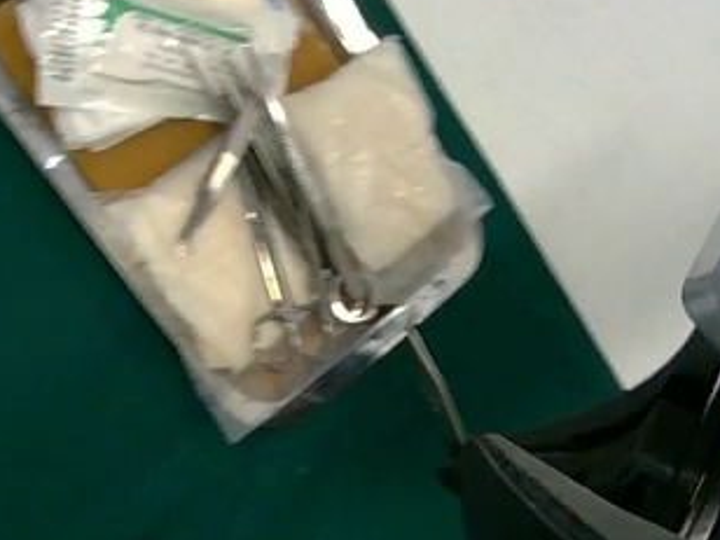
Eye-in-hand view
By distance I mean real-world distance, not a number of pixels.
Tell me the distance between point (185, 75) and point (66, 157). ~7.1 centimetres.
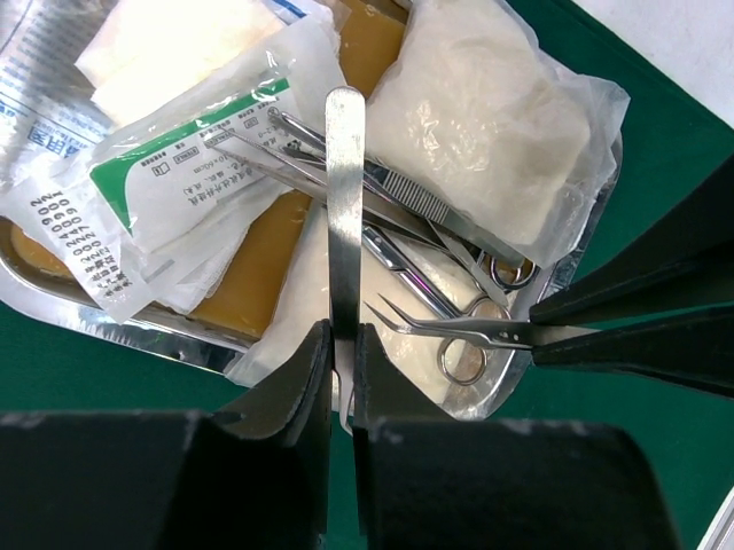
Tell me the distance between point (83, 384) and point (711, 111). ~35.1 centimetres.
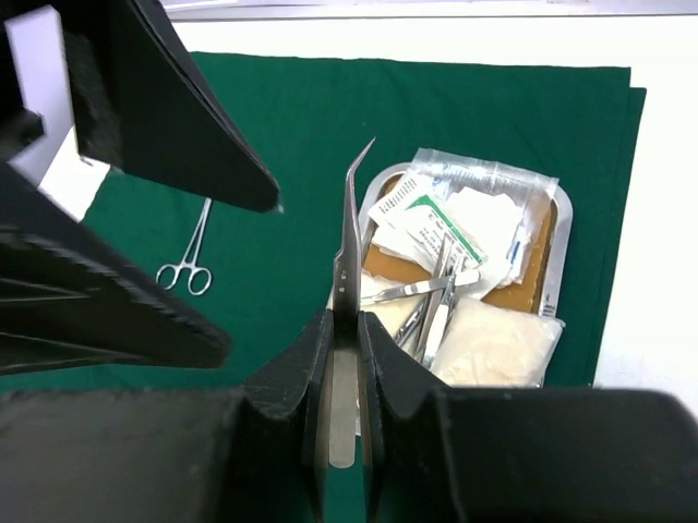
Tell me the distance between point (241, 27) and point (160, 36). ~55.6 centimetres.
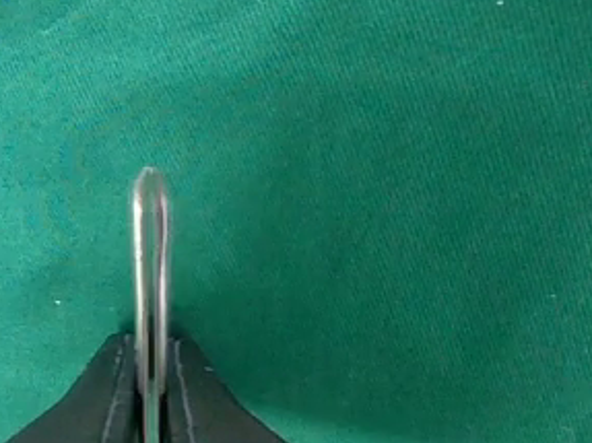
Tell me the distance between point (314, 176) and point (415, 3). ~2.9 centimetres.
